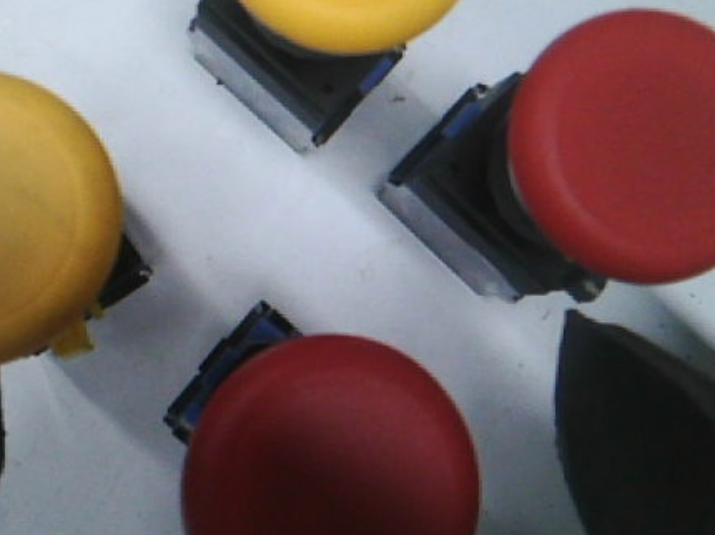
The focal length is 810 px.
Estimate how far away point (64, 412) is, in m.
0.172
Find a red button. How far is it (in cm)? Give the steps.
Location: (333, 476)
Endpoints: (183, 482), (478, 482)
Apparent size = 478 - 183 = 295 px
Actual size ≈ 3.8 cm
Distance = focal length * actual size / apparent size = 810 * 3.8 / 295 = 10.4 cm
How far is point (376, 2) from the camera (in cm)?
11.0
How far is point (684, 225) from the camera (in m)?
0.111
